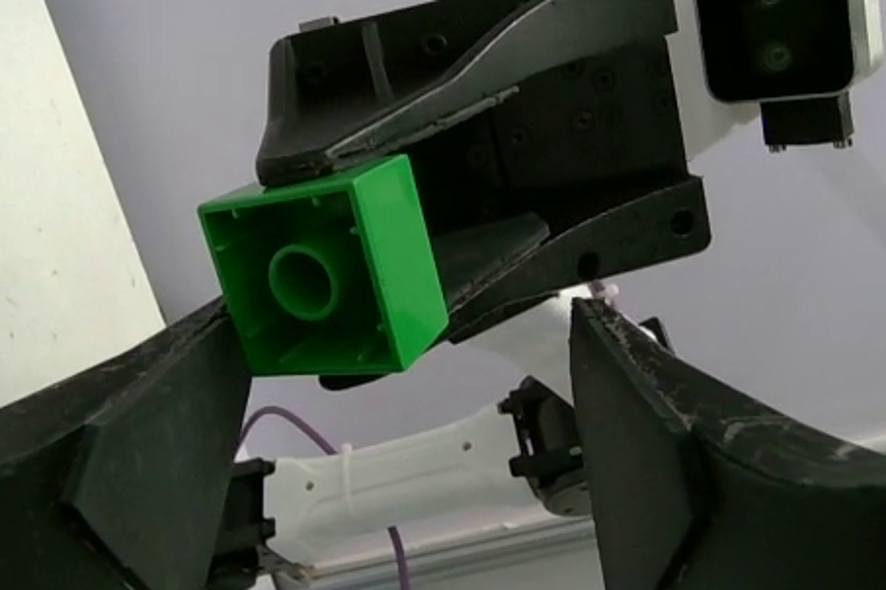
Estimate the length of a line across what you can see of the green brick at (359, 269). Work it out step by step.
True size ≈ 3.6 cm
Edges: (227, 302), (432, 252)
Size in pixels = √((432 - 227)² + (302 - 252)²) = 211 px
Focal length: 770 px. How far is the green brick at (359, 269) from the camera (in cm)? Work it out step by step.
Depth = focal length × true size / size in pixels = 770 × 3.6 / 211 = 13.1 cm
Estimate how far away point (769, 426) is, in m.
0.084
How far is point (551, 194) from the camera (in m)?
0.212
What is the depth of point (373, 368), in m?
0.124
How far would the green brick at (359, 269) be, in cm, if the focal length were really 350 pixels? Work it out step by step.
Depth = focal length × true size / size in pixels = 350 × 3.6 / 211 = 6.0 cm
